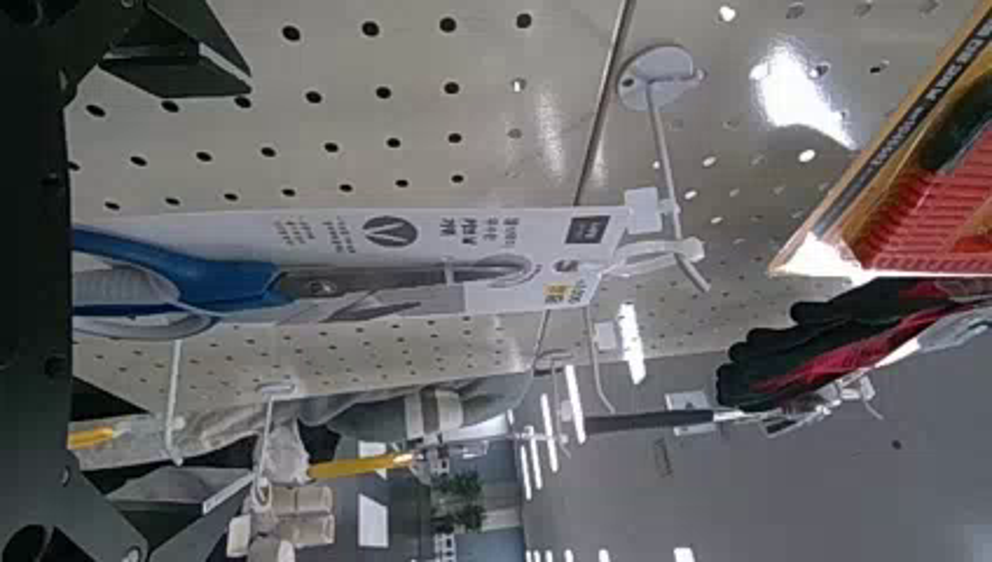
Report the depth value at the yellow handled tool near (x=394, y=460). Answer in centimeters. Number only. 46.1
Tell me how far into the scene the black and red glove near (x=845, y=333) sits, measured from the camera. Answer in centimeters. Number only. 32.7
